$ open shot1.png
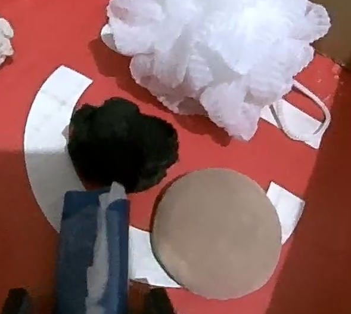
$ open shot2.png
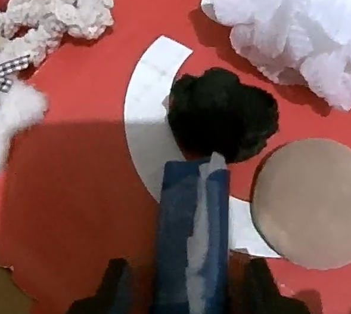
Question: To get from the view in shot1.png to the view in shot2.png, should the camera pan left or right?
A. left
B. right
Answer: A.

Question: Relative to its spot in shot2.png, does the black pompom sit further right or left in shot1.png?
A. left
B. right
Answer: A.

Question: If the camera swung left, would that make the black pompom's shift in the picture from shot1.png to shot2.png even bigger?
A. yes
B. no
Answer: A.

